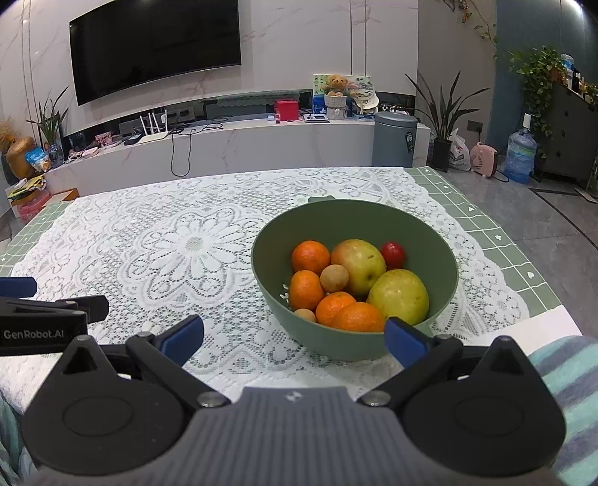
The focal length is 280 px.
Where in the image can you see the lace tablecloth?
(150, 262)

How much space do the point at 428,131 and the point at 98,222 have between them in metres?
1.833

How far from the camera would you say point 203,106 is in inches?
64.33

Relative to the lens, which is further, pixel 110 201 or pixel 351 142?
pixel 351 142

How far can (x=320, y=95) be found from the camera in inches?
63.50

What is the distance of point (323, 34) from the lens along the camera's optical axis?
137.3 centimetres

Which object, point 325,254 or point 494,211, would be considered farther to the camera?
point 494,211

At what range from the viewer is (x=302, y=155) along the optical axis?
1.624 metres

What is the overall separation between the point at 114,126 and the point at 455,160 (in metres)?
2.507

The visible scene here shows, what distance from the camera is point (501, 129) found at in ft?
5.763

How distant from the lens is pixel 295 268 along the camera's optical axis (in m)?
0.315

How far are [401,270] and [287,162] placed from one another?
4.908 ft

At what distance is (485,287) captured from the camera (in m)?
0.312

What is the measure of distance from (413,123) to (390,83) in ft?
1.760

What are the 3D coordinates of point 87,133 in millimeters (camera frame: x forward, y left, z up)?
(1586, 1618, 924)

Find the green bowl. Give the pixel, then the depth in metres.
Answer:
(269, 262), 0.288 metres

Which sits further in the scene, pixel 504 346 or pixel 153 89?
pixel 153 89

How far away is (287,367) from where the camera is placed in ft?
0.807

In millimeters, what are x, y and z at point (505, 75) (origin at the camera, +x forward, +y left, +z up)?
(1446, -1723, 1447)
